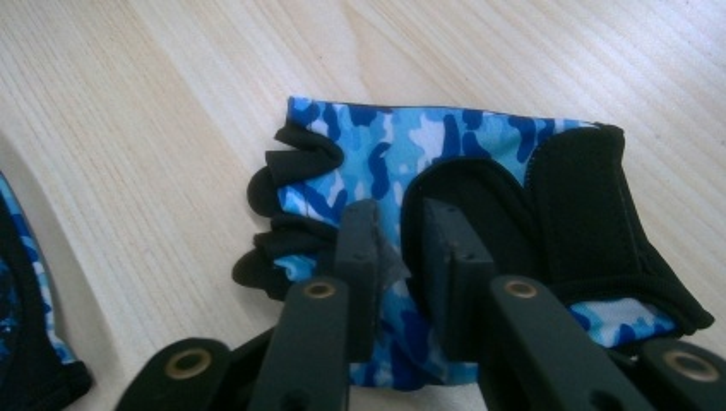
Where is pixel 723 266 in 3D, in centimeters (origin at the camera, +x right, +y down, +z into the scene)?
(12.0, 2.0, 12.4)

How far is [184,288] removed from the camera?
10.9 cm

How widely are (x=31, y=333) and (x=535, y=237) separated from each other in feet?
0.443

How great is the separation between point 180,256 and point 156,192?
23 mm

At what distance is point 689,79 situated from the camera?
0.151m

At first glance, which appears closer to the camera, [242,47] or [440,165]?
[440,165]

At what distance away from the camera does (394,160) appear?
106 millimetres

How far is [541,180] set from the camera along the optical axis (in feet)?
0.361

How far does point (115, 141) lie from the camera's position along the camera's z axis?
124 millimetres

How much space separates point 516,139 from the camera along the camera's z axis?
0.379 feet

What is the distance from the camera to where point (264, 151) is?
126 mm

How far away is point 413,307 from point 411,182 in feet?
0.102

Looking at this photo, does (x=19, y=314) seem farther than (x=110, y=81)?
No

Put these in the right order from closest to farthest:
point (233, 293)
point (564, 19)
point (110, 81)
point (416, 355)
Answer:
point (416, 355)
point (233, 293)
point (110, 81)
point (564, 19)

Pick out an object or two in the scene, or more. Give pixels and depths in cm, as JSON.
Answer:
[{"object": "blue camouflage glove", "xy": [478, 161], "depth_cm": 11.0}]

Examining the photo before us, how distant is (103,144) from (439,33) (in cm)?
13.0

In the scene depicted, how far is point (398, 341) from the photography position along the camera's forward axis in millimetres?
85

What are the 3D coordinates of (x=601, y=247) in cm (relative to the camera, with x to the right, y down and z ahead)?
(6.5, 1.1, 10.0)
